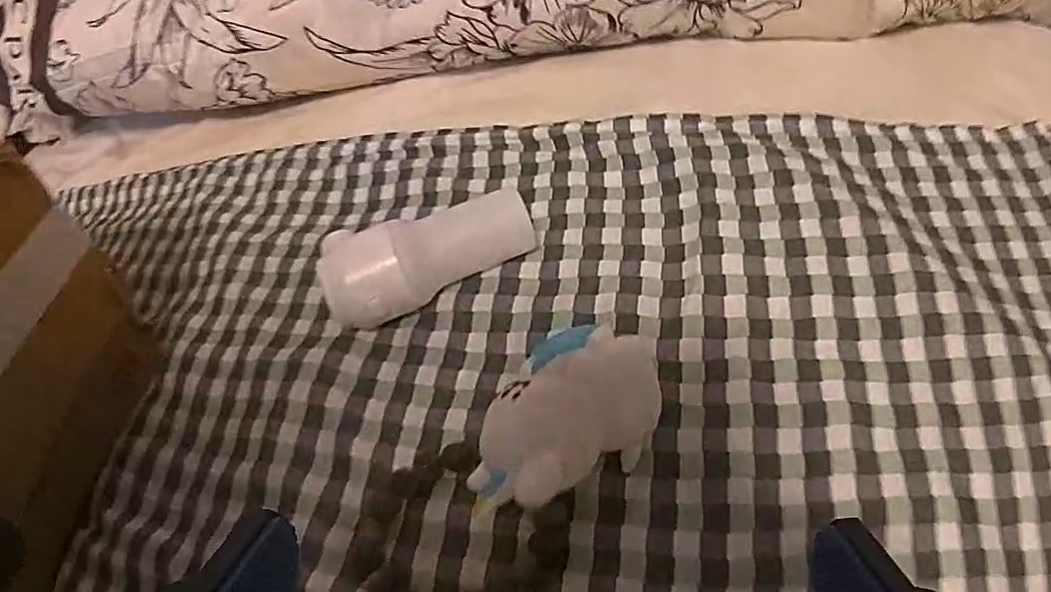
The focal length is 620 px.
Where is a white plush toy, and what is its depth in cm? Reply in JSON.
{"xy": [588, 396], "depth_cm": 19.6}
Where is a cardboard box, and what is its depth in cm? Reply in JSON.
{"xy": [26, 333], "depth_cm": 19.7}
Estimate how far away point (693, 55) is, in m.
0.384
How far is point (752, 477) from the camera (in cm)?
21.1
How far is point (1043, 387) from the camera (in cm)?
19.3
